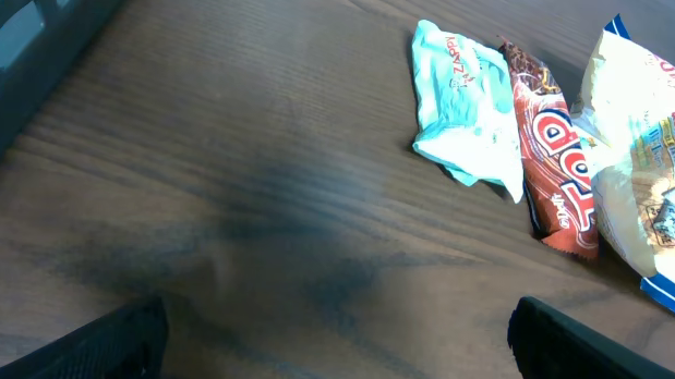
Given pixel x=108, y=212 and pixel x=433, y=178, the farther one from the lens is pixel x=433, y=178.
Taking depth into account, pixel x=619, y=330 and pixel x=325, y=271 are 0.204 m apart.
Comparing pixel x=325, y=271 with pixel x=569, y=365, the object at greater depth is pixel x=325, y=271.
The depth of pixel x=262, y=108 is 0.211 m.
